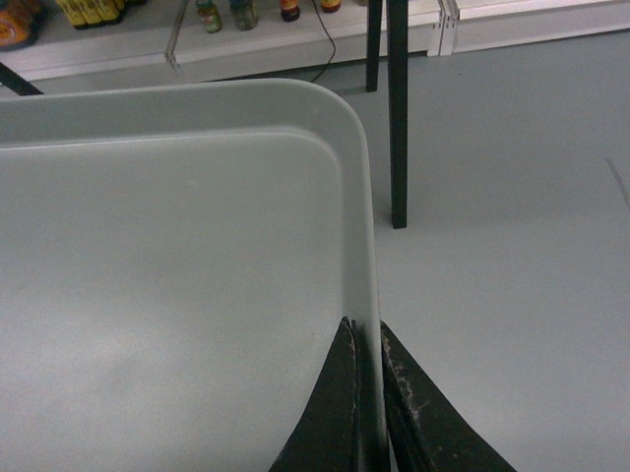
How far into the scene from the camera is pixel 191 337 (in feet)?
0.35

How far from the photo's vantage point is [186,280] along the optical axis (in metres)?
0.12

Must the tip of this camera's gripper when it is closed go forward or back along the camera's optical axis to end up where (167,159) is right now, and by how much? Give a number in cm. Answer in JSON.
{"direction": "forward", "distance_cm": 3.9}

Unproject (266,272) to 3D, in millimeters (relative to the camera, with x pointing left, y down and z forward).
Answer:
(16, 9, 114)

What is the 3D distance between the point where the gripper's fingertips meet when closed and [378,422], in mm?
25

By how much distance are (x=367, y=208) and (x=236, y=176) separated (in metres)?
0.05

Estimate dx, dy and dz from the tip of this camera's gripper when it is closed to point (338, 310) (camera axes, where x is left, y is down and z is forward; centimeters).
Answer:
(0.5, -0.3, 1.2)

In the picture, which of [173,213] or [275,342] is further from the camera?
[173,213]

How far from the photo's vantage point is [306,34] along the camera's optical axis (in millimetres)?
1277

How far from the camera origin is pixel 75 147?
0.483ft

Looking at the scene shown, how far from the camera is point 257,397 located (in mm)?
97

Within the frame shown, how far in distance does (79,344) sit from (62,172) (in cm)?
6.9

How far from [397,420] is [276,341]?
42 millimetres

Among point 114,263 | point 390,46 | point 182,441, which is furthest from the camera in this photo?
point 390,46

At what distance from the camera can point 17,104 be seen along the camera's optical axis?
0.14 meters

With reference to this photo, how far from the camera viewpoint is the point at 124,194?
134 millimetres

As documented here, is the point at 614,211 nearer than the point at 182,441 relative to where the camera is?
No

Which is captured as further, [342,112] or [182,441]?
[342,112]

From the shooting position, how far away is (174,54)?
1330 millimetres

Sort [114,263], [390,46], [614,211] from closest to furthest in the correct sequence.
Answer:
1. [114,263]
2. [390,46]
3. [614,211]

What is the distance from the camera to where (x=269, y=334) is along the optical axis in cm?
10.5

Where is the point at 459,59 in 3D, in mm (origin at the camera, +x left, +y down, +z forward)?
(-473, -637, 1359)

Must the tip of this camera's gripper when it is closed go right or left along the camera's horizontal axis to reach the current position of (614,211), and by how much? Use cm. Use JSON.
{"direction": "right", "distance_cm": 72.9}

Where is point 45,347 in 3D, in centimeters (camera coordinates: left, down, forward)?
(7.6, 2.9, 10.6)

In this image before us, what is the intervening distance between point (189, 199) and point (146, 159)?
27 mm

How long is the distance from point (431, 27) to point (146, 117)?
1386 millimetres

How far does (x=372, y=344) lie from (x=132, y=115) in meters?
0.12
